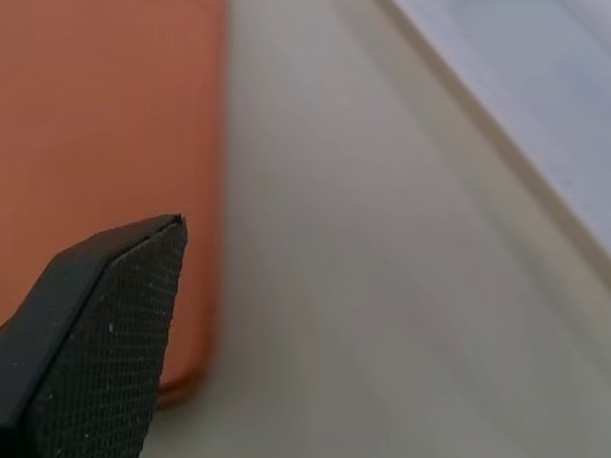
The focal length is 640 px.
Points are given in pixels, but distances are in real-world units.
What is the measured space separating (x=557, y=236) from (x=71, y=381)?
0.428ft

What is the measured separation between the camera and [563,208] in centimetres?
16.5

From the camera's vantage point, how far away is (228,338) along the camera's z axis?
137 millimetres

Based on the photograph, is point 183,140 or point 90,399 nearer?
point 90,399

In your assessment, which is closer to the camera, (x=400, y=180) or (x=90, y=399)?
(x=90, y=399)

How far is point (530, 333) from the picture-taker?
0.145m

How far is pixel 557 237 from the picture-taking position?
160 millimetres

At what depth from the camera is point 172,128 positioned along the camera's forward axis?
15.7 cm

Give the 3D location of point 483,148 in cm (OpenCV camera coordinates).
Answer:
(5.0, -2.3, 17.4)

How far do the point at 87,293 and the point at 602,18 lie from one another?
0.667 ft

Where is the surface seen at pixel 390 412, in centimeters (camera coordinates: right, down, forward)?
(1.8, 3.8, 13.3)

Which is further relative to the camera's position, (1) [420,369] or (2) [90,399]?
(1) [420,369]

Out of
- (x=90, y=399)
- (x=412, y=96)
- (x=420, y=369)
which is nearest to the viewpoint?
(x=90, y=399)

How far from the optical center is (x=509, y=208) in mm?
164

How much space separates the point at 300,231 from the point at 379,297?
0.025 metres

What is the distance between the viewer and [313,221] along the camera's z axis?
0.155 m

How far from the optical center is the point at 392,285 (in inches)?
5.85

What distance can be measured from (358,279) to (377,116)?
0.052 meters

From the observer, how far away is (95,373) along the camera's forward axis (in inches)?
2.80

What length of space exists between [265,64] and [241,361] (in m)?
0.088

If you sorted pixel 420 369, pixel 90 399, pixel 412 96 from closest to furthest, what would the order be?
pixel 90 399, pixel 420 369, pixel 412 96

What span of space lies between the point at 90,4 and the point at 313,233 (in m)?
0.092

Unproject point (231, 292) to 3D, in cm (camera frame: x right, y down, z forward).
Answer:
(-1.6, 1.4, 14.3)
